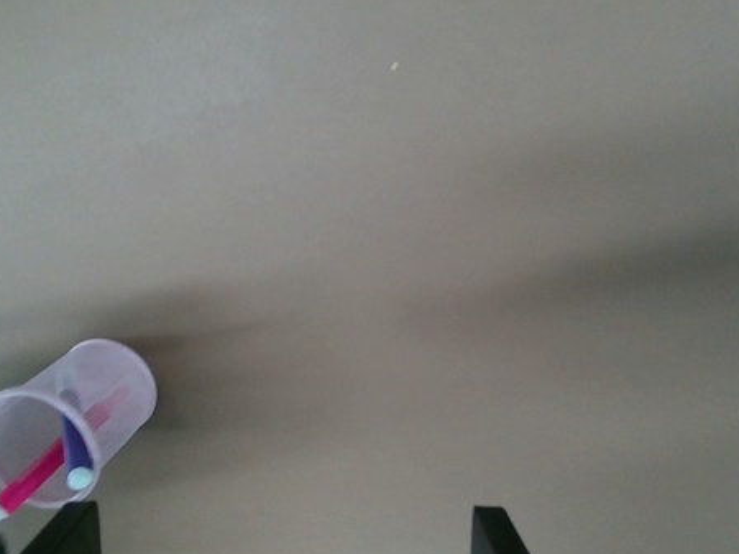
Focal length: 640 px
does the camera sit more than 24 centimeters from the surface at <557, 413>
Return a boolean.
True
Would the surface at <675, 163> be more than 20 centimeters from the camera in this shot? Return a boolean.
True
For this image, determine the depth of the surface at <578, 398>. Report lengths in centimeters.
About 44.3 centimeters.
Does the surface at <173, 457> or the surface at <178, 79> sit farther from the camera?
The surface at <173, 457>.
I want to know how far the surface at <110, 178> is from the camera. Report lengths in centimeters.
About 44.5 centimeters.
